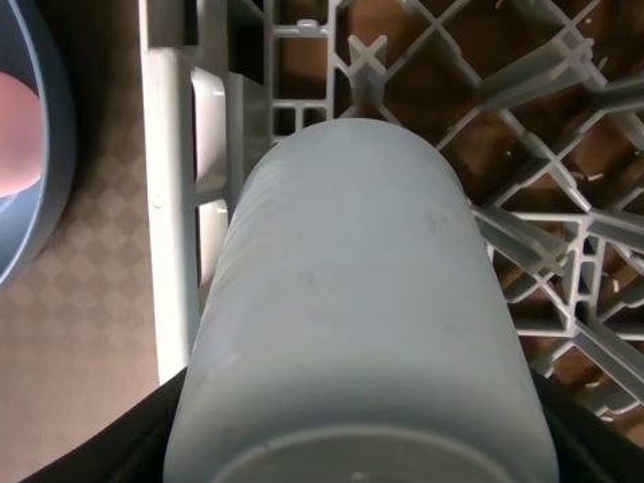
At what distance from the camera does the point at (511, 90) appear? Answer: 14.8 cm
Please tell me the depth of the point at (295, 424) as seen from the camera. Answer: 5.7 cm
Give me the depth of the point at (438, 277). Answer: 7.3 cm
